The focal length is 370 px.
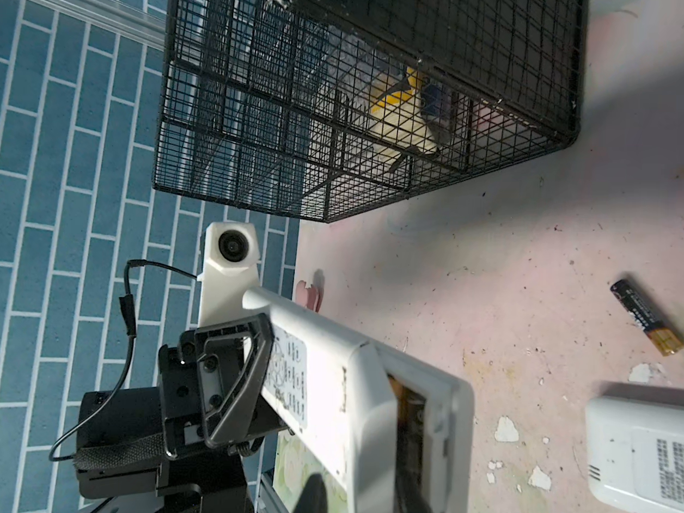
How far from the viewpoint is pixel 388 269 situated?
0.431 m

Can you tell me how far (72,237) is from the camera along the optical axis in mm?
602

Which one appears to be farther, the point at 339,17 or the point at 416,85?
the point at 416,85

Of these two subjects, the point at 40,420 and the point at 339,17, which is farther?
the point at 40,420

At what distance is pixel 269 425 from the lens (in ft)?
0.670

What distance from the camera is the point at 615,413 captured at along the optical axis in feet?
0.633

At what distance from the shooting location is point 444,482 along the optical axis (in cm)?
9.3

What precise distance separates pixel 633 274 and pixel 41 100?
2.548ft

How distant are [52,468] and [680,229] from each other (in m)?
0.801

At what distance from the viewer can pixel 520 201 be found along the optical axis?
0.940 feet

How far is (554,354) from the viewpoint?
243mm

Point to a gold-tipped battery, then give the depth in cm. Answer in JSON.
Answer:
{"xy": [411, 410], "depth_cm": 9.9}

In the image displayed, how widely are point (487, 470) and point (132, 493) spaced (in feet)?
0.855

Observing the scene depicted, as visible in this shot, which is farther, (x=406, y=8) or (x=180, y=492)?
(x=180, y=492)

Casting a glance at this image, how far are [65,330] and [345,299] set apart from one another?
449 millimetres

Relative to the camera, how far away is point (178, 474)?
27.4 cm

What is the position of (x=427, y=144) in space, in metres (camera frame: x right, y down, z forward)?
(0.076, -0.090, 0.327)

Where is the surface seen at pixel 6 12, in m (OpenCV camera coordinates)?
(-0.496, -0.337, 0.588)
